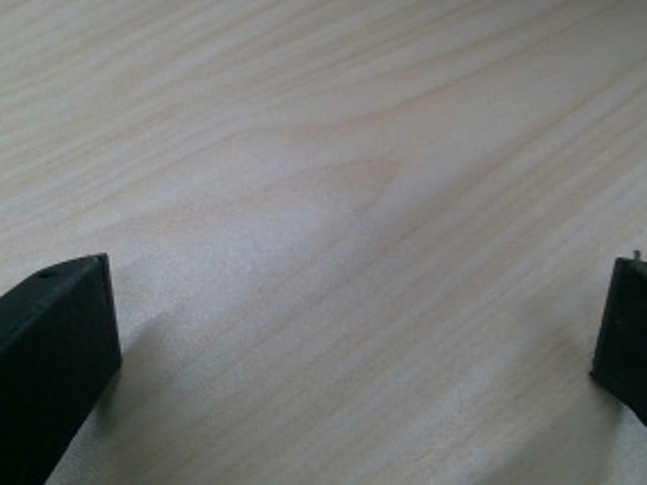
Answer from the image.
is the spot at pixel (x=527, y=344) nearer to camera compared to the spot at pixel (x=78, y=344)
no
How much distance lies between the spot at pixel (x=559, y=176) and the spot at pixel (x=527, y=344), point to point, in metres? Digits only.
0.043
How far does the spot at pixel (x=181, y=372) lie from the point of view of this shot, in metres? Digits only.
0.096
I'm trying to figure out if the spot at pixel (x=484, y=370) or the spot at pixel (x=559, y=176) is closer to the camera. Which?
spot at pixel (x=484, y=370)
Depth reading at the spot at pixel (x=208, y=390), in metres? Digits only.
0.094
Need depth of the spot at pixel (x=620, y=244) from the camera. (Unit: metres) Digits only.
0.109
